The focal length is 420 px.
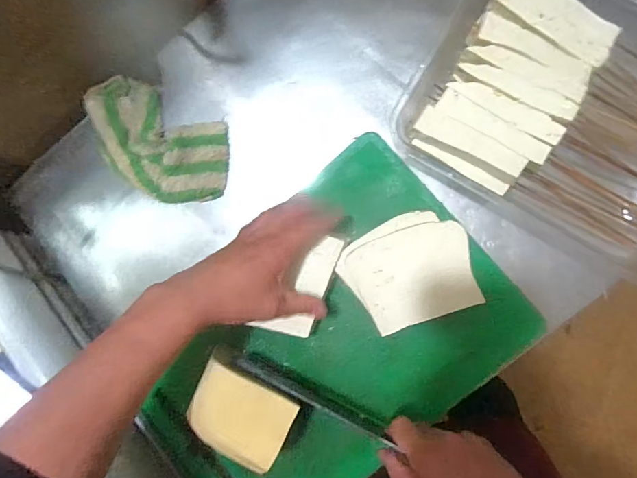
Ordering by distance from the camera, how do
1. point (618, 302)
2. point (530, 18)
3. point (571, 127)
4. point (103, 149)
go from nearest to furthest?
point (530, 18) < point (571, 127) < point (103, 149) < point (618, 302)

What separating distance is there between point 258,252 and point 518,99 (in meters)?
0.32

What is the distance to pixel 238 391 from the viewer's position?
41.7 cm

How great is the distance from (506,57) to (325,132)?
0.23 metres

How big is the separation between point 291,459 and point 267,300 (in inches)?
10.20

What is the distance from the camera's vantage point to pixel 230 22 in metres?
0.56

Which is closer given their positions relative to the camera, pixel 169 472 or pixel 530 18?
pixel 530 18

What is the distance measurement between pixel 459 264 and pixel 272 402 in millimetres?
243

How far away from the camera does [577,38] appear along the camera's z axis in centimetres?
44.1

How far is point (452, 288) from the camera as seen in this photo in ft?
1.50

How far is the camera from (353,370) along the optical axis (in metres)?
0.53

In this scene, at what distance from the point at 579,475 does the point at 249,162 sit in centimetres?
136.2

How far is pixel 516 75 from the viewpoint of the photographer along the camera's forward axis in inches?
17.25

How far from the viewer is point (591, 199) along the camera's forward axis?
0.50 m

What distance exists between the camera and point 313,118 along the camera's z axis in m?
0.56

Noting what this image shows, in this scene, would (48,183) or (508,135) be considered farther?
(48,183)

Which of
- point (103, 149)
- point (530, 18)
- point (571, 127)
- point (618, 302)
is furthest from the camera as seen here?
point (618, 302)

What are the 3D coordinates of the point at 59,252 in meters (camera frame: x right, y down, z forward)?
(-0.370, 0.019, 0.597)

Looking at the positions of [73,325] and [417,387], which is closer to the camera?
[417,387]

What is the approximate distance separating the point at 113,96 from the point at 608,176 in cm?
62.9

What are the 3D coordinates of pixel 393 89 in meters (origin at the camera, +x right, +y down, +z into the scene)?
(0.097, -0.193, 0.533)

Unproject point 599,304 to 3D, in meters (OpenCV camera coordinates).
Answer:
(0.827, 0.191, 1.232)

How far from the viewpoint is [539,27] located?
0.44m
